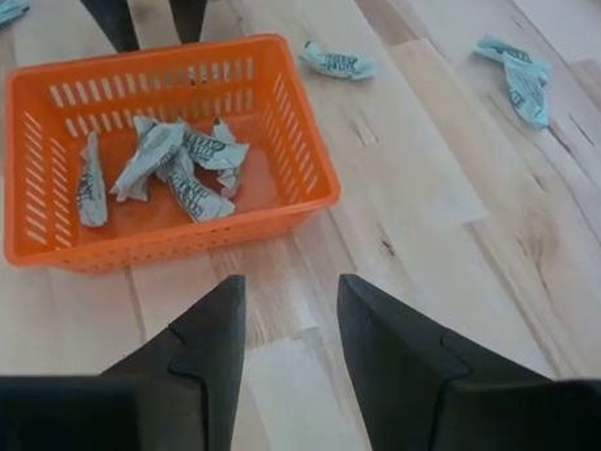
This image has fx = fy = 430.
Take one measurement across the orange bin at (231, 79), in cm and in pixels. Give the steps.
True size ≈ 15.2 cm
Opposite edges: (4, 177), (318, 133)
Size in pixels = √((318 - 4)² + (177 - 133)²) = 317 px
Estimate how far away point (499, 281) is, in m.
0.25
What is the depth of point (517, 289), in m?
0.24
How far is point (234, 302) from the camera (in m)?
0.09
